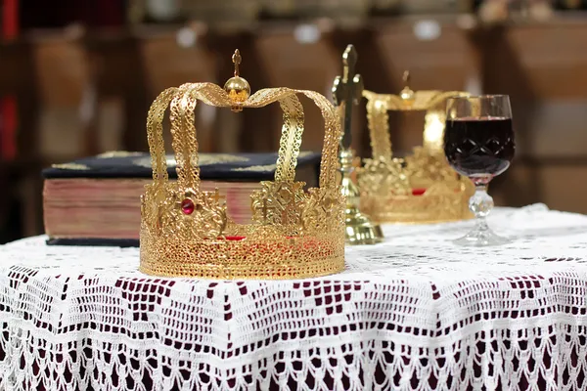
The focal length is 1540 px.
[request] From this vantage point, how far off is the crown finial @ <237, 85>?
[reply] Approximately 4.8ft.
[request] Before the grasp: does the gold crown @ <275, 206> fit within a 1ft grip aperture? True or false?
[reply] True.
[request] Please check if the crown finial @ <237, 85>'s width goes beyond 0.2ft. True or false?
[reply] False.
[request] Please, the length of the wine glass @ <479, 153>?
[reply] Approximately 0.5ft.
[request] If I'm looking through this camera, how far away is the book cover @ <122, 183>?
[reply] Approximately 5.3ft.
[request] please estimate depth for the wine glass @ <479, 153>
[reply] Approximately 5.3ft.
